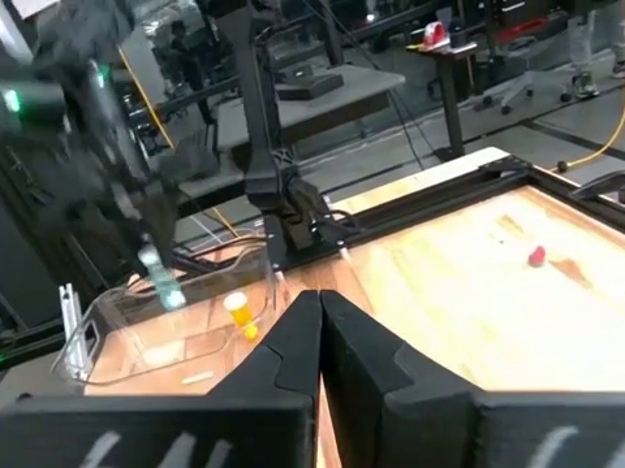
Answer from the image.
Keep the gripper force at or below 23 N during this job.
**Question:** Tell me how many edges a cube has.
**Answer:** A cube has 12 edges.

**Question:** Are the camera and the orange bottle seen at x=236, y=312 more than 1 meter apart? Return a boolean.
**Answer:** False

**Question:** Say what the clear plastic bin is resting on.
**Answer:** The wooden tabletop

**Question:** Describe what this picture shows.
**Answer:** A robot's black gripper points over a light wooden tabletop with a clear bin holding a few items, while another robot arm and a cluttered workspace appear behind it.

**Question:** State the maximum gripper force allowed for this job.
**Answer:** The maximum gripper force allowed is 23 N.

